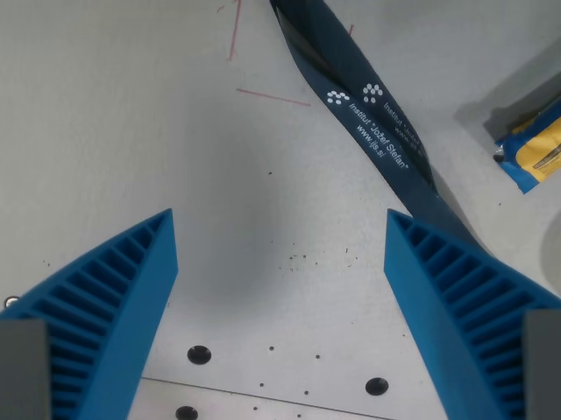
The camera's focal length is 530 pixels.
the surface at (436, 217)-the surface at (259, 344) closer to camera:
surface at (436, 217)
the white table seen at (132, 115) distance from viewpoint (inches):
13
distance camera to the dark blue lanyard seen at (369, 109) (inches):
12
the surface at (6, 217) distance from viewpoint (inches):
14
